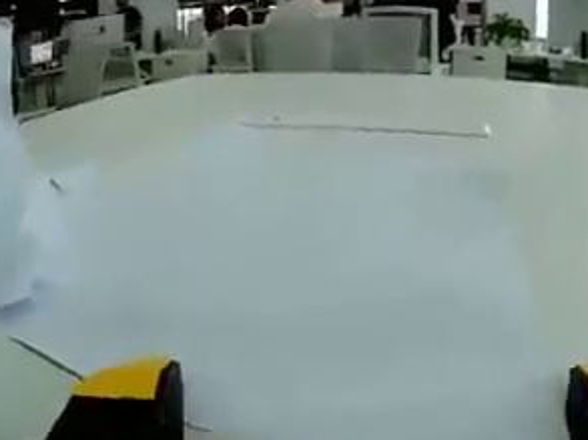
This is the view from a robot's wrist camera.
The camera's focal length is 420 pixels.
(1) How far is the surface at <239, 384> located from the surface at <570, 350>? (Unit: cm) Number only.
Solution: 11.3
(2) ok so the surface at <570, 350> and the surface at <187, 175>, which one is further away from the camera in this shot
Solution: surface at <187, 175>
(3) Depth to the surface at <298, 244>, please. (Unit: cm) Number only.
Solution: 21.4
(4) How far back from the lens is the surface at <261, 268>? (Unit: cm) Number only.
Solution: 19.4
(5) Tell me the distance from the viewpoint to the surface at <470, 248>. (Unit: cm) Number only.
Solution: 19.6
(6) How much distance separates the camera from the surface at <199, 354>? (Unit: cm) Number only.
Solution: 14.3
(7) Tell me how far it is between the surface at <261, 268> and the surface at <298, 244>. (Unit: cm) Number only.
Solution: 2.8
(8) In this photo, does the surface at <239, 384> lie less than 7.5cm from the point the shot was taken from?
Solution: no
